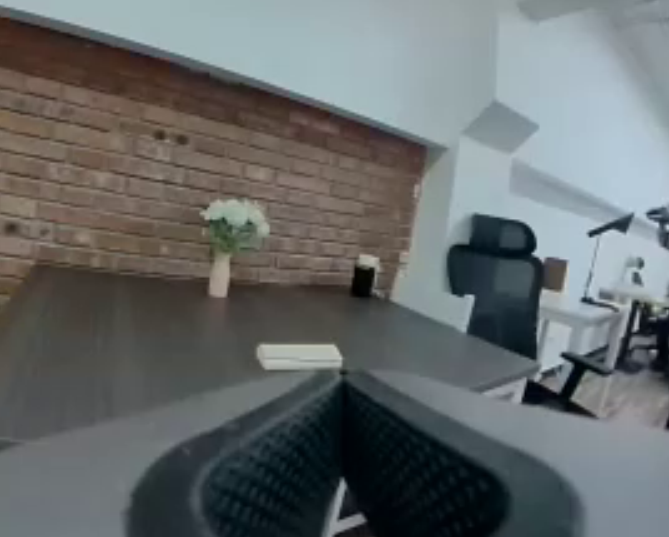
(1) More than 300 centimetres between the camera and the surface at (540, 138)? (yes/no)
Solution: no
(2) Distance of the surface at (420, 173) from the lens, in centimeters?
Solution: 166 centimetres
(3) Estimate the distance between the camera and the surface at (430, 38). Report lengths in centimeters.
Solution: 135 centimetres
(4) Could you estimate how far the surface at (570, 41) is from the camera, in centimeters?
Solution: 201 centimetres
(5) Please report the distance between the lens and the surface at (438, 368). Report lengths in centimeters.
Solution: 87 centimetres
